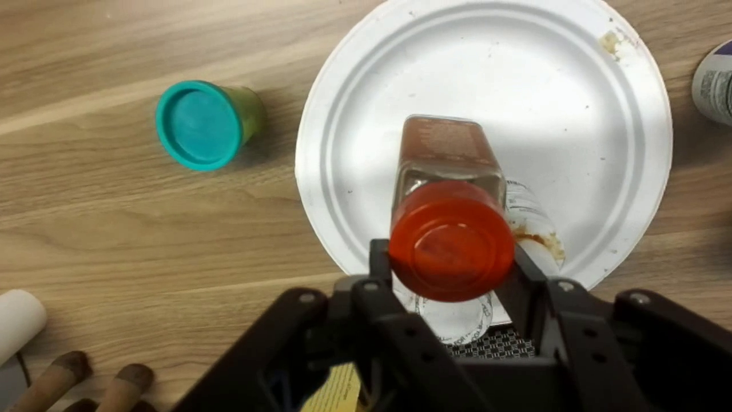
- Let me know how far beyond the spot at x=504, y=262 the spot at x=151, y=344 sits along the viewing direction. In centimeters, please.
= 23.4
- Nearer to camera: the spot at x=112, y=348, or the spot at x=705, y=48?
= spot at x=705, y=48
- Depth to the spot at x=626, y=199, please. In centimeters, please.
= 25.0
- What distance is there between the spot at x=626, y=199 and the spot at x=94, y=42? In centimeters, please.
= 36.0
- From the spot at x=705, y=48, how far is the spot at x=620, y=198? In centimeters, please.
= 9.1
- Say the depth of the spot at x=94, y=42. In centimeters, please.
= 28.8
- Camera-to-spot at x=620, y=198 range? In centimeters, please.
= 25.1
- How far would I have to move to get from the spot at x=504, y=262 to the spot at x=112, y=348 in a straight line? In centimeters, please.
= 39.1
